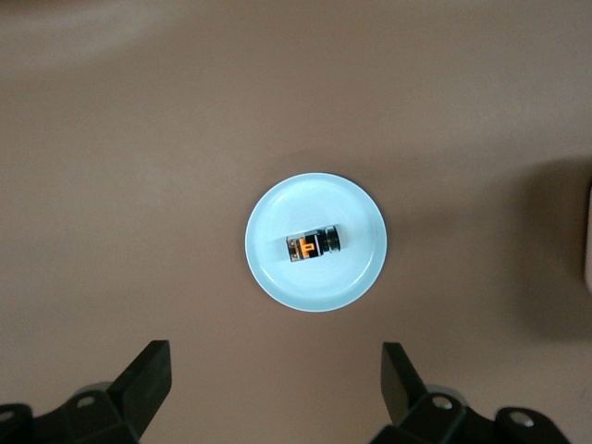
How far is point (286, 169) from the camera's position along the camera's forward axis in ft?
1.556

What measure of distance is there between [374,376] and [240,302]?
220 mm

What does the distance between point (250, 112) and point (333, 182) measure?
0.463 feet

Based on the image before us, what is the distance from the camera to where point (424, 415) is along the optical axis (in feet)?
0.324

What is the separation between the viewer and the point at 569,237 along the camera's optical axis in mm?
482

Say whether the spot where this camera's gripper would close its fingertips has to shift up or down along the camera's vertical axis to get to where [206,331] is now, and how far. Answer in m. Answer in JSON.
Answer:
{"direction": "down", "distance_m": 0.088}

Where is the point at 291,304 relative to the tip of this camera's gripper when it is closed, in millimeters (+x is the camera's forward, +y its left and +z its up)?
(320, -1, -44)

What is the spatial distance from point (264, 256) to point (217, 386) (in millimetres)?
208

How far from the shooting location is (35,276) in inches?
19.65

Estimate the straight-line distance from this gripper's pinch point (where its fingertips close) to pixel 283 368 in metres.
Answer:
0.379

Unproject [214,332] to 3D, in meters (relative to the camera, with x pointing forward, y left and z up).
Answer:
(0.508, 0.120, -0.151)

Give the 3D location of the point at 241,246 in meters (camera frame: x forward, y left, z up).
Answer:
(0.490, 0.078, -0.028)

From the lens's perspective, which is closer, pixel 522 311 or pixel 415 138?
pixel 415 138

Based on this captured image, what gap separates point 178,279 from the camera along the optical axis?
0.498 m

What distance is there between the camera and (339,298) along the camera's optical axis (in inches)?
19.15

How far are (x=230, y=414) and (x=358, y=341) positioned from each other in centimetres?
21.8

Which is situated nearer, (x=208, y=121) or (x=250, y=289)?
(x=208, y=121)

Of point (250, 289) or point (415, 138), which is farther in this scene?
point (250, 289)

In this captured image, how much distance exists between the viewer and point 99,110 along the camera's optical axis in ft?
1.528

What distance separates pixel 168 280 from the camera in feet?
1.633

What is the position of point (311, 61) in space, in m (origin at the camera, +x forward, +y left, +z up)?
(0.454, -0.016, 0.209)

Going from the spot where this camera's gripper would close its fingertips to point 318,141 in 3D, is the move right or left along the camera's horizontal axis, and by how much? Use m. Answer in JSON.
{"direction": "right", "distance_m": 0.036}

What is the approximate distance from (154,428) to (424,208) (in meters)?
0.506

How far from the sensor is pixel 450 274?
1.614 feet

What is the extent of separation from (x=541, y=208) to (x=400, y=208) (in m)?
0.190
